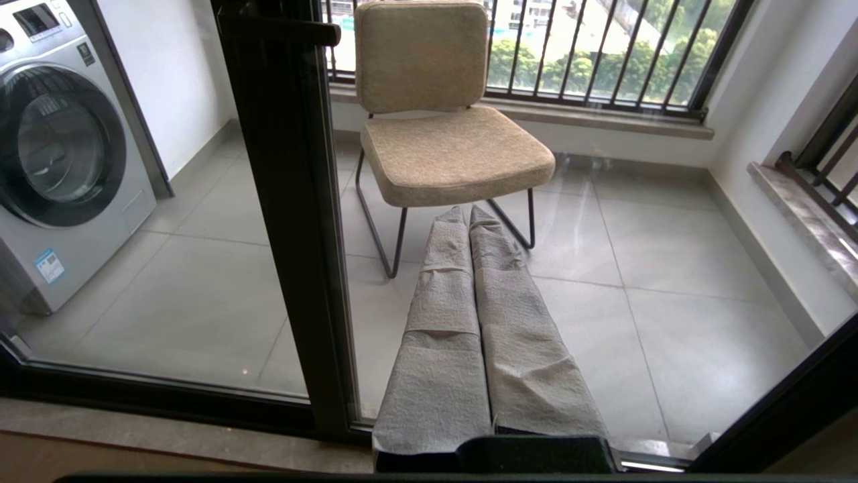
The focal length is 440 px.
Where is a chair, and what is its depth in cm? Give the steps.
Location: (440, 127)
Opposite edges: (361, 138), (534, 136)
Span in the image = √((534 - 361)² + (138 - 136)²) = 173 px
Actual span ≈ 65.4 cm
Distance = focal length × actual span / span in the image = 440 × 65.4 / 173 = 166.3 cm
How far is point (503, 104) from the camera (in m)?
2.11
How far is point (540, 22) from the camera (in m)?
1.93
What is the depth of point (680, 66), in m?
2.02
